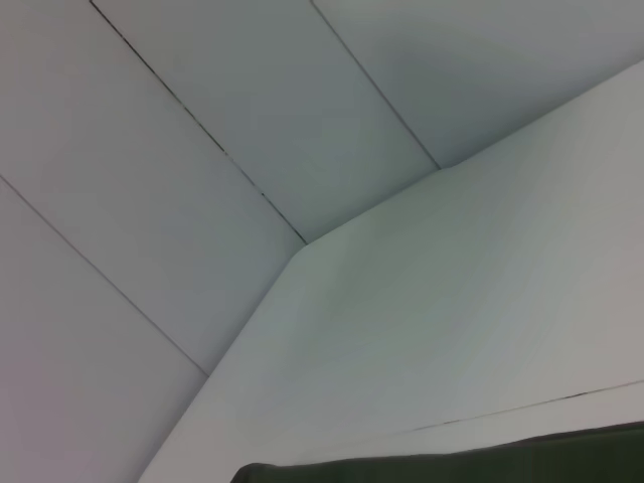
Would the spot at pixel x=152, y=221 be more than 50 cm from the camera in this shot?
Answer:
yes
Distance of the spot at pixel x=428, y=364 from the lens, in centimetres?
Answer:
roughly 59.2 cm
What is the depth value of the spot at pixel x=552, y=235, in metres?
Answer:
roughly 0.620 m
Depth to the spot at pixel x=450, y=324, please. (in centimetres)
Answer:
roughly 62.3 cm
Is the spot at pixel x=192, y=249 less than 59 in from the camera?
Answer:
yes
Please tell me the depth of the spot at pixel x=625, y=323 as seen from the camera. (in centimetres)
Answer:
roughly 45.0 cm
